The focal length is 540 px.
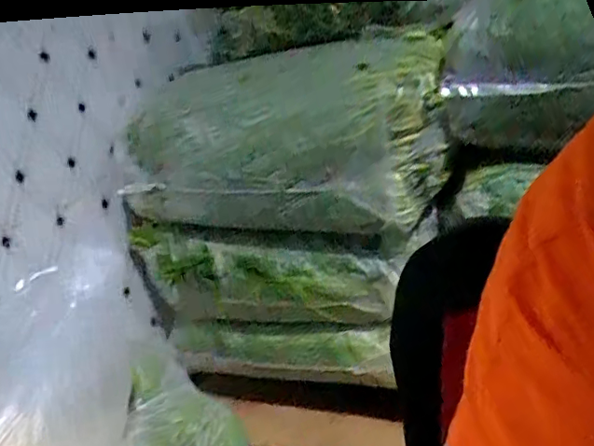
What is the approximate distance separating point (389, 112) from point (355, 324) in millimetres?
382

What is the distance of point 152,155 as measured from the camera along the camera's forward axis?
0.963 m

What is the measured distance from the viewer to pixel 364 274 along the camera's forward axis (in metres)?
0.839

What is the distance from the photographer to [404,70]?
70.5 centimetres

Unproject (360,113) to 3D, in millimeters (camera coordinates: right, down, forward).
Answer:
(82, -142, 698)

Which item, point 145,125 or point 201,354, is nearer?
point 145,125

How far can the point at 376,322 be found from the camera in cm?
90.4

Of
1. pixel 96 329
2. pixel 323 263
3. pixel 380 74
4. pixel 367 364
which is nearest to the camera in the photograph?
pixel 380 74

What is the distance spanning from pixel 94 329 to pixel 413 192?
2.623ft

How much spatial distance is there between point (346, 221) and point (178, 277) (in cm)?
39.4

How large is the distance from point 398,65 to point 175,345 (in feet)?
2.480

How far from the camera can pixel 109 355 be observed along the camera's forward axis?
4.125ft

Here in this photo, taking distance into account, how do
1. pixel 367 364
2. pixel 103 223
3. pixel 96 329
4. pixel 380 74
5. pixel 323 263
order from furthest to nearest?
pixel 96 329 → pixel 103 223 → pixel 367 364 → pixel 323 263 → pixel 380 74

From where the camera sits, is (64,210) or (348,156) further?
(64,210)

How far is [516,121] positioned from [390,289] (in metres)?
0.334

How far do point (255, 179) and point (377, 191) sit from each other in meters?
0.182

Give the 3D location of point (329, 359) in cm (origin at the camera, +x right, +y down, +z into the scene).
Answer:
(5.9, 24.7, 97.5)

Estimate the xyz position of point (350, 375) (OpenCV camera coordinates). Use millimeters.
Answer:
(96, 276, 975)

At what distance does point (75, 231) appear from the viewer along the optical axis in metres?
1.032

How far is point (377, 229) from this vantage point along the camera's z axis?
30.56 inches

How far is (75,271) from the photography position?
1.068m

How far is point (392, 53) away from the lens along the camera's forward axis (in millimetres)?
701

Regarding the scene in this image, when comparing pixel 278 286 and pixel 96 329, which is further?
pixel 96 329
